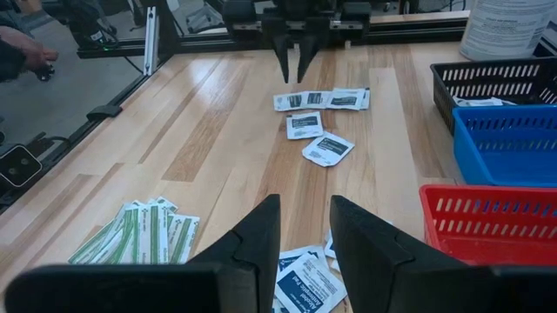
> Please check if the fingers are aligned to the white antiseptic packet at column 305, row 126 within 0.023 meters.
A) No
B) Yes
A
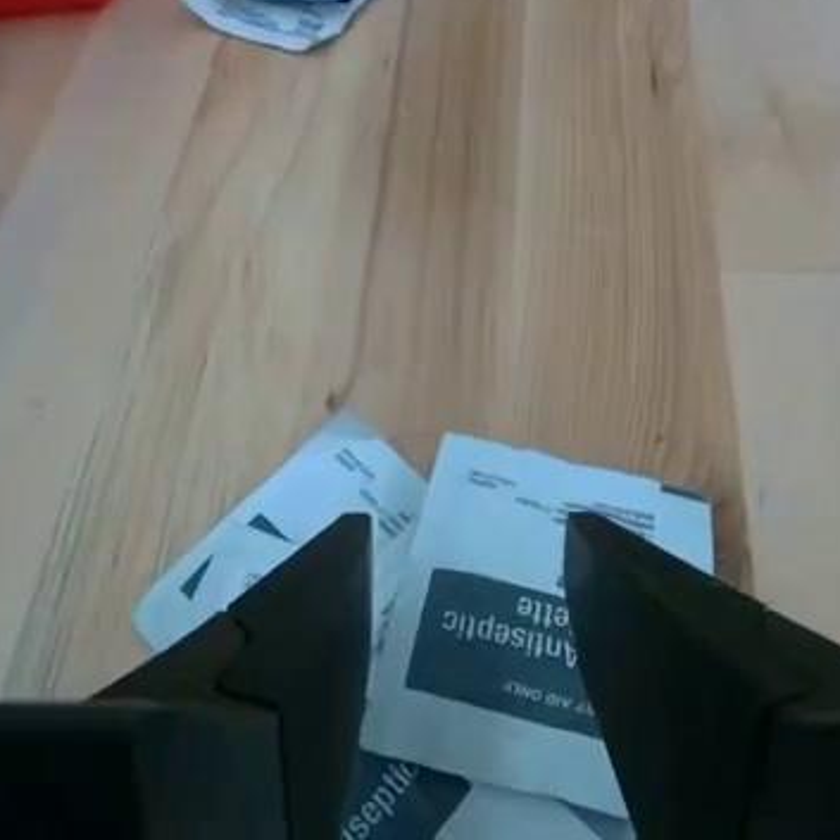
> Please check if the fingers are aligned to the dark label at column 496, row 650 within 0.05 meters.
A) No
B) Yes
B
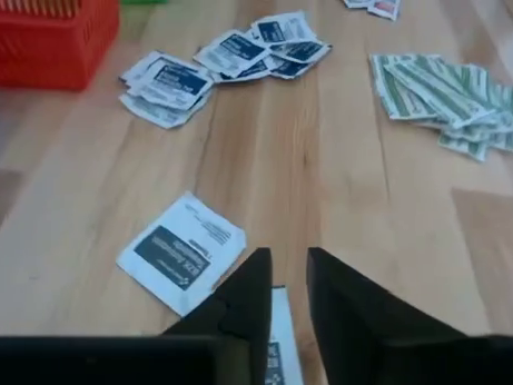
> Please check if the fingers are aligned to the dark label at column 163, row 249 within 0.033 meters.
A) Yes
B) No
B
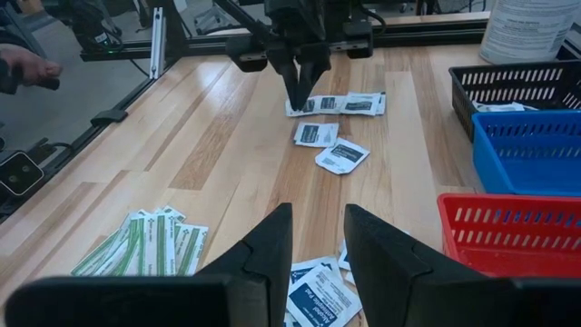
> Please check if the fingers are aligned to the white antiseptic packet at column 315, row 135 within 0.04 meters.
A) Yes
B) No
B
